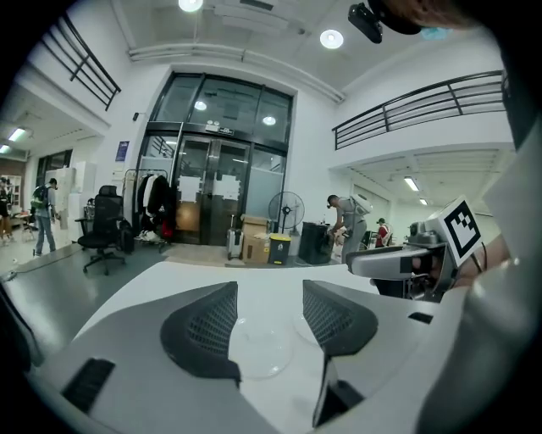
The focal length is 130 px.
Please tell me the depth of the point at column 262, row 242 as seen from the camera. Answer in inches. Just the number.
89.8

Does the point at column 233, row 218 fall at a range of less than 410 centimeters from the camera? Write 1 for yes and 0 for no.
1

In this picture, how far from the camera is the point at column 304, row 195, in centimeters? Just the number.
309.9

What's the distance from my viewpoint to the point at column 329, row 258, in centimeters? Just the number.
272.9

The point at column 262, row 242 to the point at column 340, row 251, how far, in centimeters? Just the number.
209.7

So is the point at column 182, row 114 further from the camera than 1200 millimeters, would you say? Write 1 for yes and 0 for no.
1

